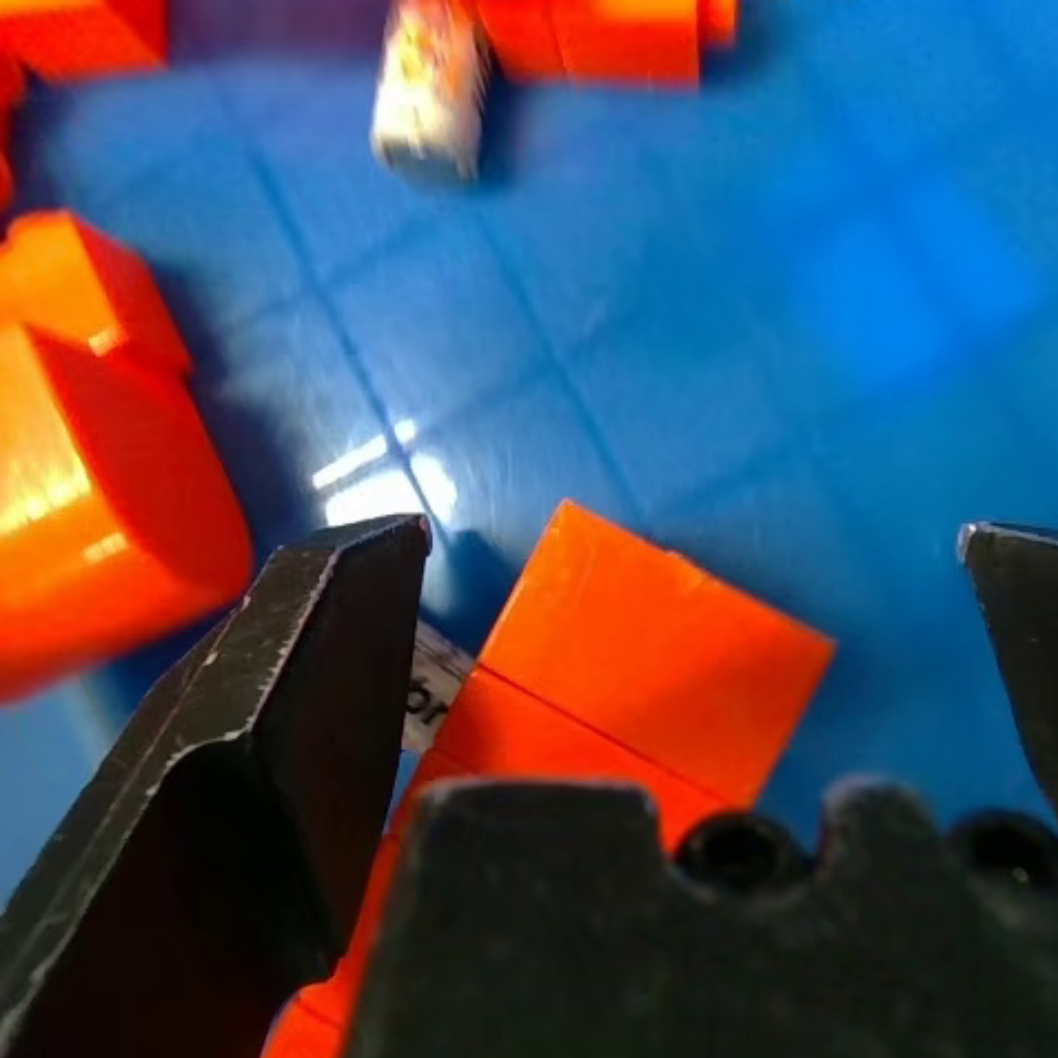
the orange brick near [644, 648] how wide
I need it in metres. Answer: about 0.021 m
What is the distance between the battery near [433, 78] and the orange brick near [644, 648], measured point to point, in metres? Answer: about 0.077 m
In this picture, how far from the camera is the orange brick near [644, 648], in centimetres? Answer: about 9.9 cm
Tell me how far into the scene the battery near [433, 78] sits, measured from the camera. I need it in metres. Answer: about 0.111 m
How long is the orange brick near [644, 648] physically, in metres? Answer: about 0.035 m
